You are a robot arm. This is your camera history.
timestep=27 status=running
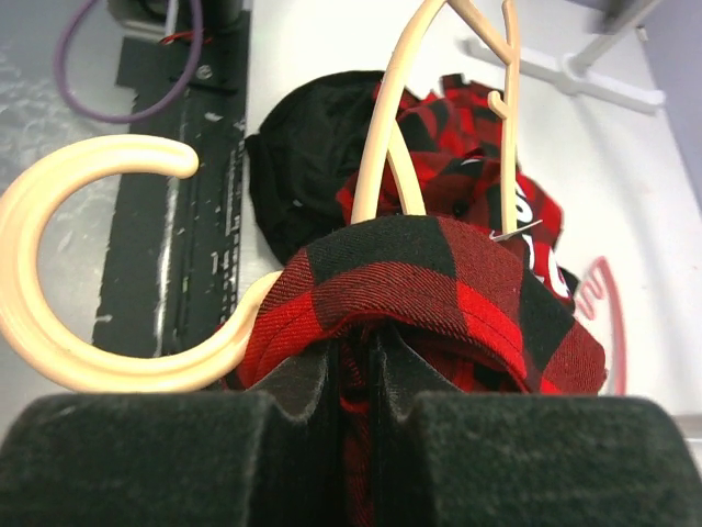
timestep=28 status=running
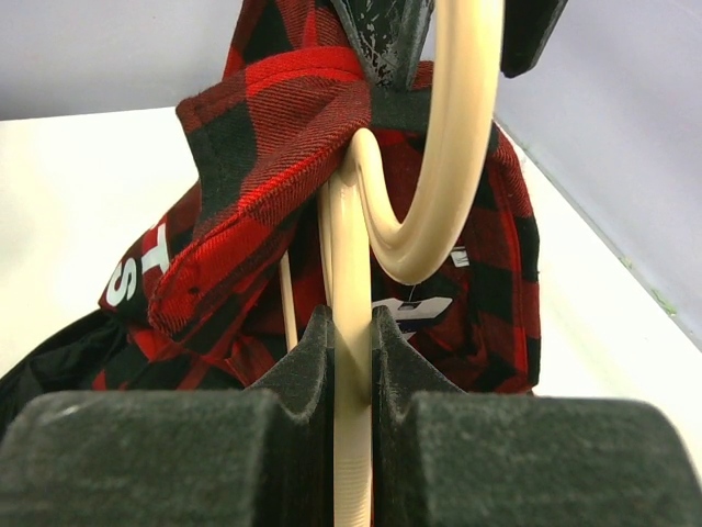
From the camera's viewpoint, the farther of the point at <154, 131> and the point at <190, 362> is the point at <154, 131>.
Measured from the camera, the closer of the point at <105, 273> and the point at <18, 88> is the point at <105, 273>.
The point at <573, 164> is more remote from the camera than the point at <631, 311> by 12.2 centimeters.
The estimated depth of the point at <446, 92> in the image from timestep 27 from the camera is 56.6 centimeters.
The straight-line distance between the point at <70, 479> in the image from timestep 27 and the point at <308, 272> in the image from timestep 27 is 7.8 centimeters.
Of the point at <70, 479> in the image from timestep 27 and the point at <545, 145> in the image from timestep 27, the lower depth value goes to the point at <70, 479> in the image from timestep 27.
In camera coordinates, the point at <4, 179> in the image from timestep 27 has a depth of 36.2 centimeters.
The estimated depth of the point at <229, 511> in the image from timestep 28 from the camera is 2.9 centimeters.
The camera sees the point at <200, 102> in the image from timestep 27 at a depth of 45.0 centimeters.
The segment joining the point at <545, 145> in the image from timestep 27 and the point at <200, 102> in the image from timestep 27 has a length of 46.0 centimeters.
